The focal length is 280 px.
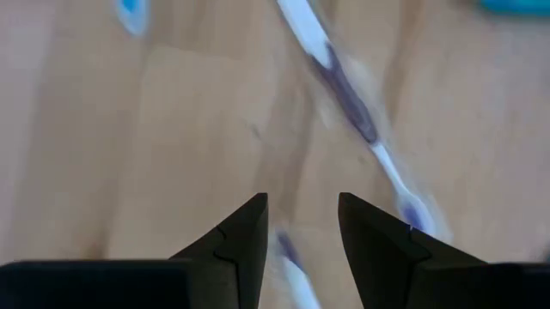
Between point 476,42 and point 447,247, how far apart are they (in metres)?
0.159

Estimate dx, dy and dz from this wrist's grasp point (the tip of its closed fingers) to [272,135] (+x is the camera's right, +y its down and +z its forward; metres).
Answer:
(-0.013, -0.030, 0.042)

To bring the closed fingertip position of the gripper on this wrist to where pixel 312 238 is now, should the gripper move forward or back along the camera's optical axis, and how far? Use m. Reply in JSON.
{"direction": "forward", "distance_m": 0.047}

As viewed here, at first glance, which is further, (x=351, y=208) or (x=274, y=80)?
(x=274, y=80)

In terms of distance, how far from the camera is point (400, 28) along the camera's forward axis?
15.9cm

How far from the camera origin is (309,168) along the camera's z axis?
6.09 inches

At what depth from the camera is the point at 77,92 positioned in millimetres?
137

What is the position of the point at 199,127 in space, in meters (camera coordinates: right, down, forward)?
(-0.040, -0.015, 0.146)

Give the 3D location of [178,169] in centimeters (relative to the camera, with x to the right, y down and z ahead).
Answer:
(-5.1, 0.7, 14.5)

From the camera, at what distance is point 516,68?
0.560 feet

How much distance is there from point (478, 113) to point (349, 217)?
0.133 metres

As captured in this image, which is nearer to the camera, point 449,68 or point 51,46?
point 51,46

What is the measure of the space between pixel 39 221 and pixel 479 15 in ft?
0.882

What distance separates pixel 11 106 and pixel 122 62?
0.056 m

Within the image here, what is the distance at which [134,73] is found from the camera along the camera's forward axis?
140 millimetres

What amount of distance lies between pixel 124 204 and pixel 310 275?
108mm

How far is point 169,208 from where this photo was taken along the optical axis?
0.145 metres

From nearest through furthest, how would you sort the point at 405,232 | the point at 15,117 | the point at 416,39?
the point at 405,232
the point at 15,117
the point at 416,39

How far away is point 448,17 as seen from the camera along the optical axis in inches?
6.42

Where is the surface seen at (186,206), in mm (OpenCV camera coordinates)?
(-47, 27, 146)

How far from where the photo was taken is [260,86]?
0.149 meters

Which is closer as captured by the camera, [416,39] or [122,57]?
[122,57]

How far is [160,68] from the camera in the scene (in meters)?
0.141

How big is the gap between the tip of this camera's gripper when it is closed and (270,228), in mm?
51

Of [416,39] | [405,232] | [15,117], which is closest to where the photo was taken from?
[405,232]

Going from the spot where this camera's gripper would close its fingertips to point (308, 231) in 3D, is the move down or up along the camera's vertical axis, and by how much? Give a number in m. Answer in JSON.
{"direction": "down", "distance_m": 0.024}
